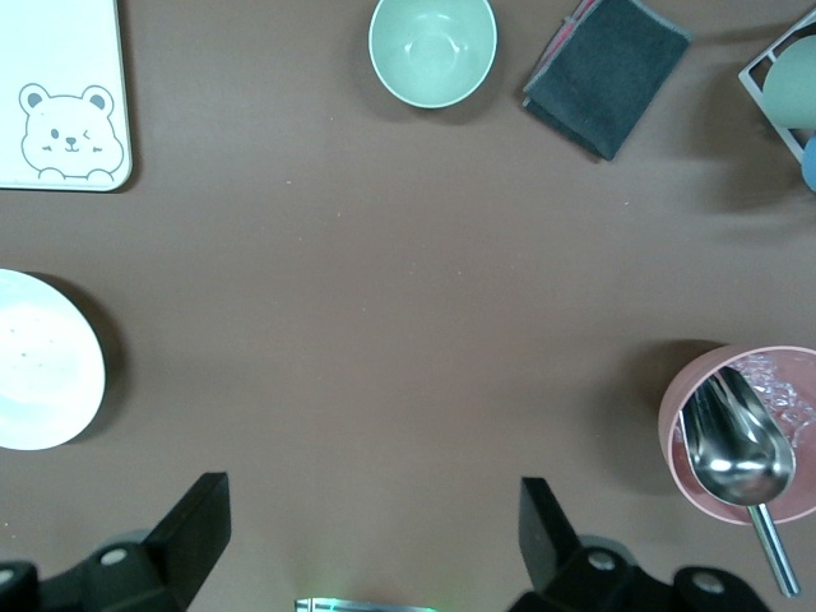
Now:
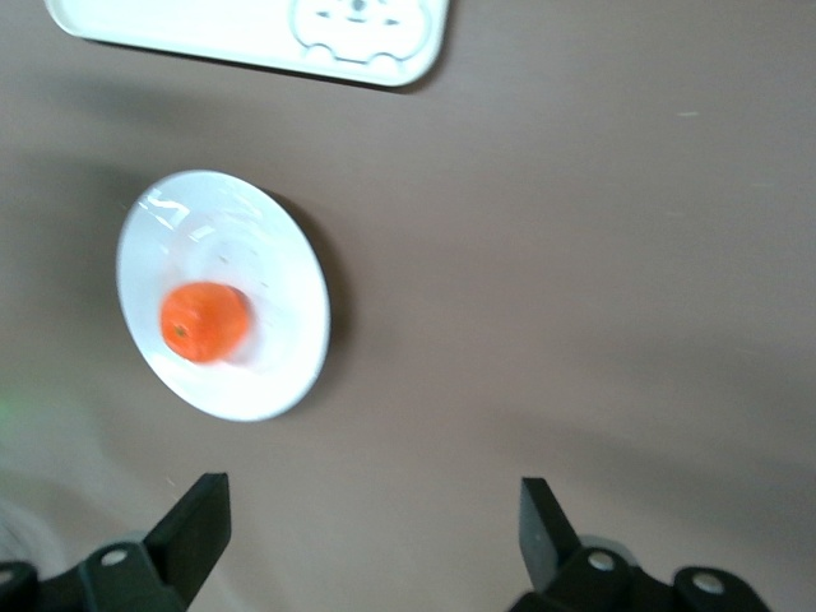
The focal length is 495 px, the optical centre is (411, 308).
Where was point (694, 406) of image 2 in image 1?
[345, 351]
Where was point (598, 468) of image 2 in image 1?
[307, 407]
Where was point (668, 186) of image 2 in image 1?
[290, 226]
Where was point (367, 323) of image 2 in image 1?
[134, 350]
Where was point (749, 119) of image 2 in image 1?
[319, 183]
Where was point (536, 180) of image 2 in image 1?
[216, 235]
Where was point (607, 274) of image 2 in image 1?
[274, 284]
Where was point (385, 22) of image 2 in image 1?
[92, 149]
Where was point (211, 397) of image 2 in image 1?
[20, 438]
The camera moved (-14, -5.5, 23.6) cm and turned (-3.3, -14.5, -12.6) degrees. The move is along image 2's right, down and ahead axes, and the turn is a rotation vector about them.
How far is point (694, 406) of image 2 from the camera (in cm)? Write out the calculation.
In image 1: (345, 351)
Lens distortion: small
With the camera's turn undone = (345, 351) rotated by (3.3, 14.5, 12.6) degrees = (465, 321)
Parallax in x = 465 - 694 = -229 px
Pixels from centre = 465 - 411 = 54 px
Depth = (focal length × move right - pixels from centre × move ahead) / parallax = (495 × (-14) - 54 × 23.6) / (-229) = (-6930 - 1274.4) / (-229) = -8204.4 / (-229) = 35.8 cm
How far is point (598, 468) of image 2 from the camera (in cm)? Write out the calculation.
In image 1: (307, 407)
Lens distortion: small
With the camera's turn undone = (307, 407) rotated by (3.3, 14.5, 12.6) degrees = (418, 365)
Parallax in x = 418 - 598 = -180 px
Pixels from centre = 418 - 411 = 7 px
Depth = (focal length × move right - pixels from centre × move ahead) / parallax = (495 × (-14) - 7 × 23.6) / (-180) = (-6930 - 165.2) / (-180) = -7095.2 / (-180) = 39.4 cm
